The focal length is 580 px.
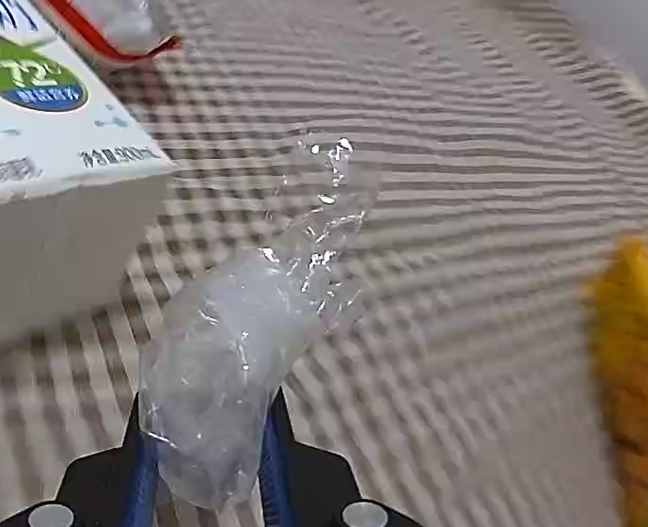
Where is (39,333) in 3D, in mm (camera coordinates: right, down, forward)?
(-88, 22, 166)

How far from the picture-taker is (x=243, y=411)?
107 mm

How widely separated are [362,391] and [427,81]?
0.922ft

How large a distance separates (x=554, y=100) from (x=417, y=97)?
0.223 m

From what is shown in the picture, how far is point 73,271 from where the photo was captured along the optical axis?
0.158 metres

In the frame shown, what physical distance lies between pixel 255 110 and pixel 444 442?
189mm

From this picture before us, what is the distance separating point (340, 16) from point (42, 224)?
35.7 centimetres

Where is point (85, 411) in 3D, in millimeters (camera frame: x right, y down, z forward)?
(-69, 44, 157)

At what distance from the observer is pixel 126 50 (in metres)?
0.246

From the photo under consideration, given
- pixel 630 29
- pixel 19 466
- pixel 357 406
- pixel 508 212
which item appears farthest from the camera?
pixel 630 29

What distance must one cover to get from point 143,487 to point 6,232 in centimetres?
8.1

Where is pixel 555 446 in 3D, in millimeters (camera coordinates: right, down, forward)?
(109, 82, 244)

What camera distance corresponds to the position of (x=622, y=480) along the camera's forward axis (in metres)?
0.252

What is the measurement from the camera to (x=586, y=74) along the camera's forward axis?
0.645 metres

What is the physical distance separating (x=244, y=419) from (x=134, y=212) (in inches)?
3.15

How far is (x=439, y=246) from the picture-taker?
0.963 feet

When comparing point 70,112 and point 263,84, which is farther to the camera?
point 263,84

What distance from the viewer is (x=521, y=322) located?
28.7 cm

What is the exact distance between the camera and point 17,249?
13.7 cm

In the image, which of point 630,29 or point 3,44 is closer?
point 3,44

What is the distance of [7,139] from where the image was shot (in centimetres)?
13.1

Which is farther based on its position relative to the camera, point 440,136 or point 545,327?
point 440,136

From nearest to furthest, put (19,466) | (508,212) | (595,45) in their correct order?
(19,466)
(508,212)
(595,45)
